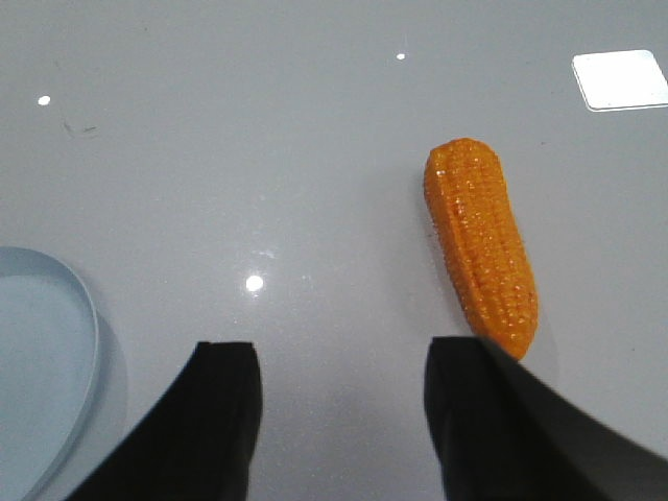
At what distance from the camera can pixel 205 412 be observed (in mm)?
89

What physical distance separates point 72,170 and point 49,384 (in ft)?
0.562

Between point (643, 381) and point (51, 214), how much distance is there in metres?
0.386

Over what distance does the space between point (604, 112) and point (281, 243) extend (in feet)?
0.809

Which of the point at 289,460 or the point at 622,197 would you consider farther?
the point at 622,197

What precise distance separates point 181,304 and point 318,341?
0.091 meters

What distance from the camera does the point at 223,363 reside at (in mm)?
103

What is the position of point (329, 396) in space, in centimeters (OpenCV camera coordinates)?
(-0.1, 8.4, 27.6)

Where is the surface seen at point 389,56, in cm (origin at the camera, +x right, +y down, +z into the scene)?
(4.9, -15.1, 42.9)

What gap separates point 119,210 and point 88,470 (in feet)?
0.568

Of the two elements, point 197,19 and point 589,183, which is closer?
point 589,183

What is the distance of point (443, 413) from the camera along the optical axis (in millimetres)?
99

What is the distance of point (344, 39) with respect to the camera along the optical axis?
449mm

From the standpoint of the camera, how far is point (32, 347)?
313 millimetres

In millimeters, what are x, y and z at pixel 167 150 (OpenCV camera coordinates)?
(-125, -67, 397)

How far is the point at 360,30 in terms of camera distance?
0.454m

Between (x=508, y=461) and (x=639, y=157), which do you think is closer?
(x=508, y=461)

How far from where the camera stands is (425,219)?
1.091ft

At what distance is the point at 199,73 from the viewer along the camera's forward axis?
445mm

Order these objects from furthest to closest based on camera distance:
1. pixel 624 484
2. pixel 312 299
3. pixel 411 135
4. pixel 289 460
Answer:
pixel 411 135, pixel 312 299, pixel 289 460, pixel 624 484

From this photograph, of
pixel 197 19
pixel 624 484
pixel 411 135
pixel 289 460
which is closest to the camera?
pixel 624 484

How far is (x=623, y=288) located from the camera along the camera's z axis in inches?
11.44

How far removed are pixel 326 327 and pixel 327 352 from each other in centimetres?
1.5
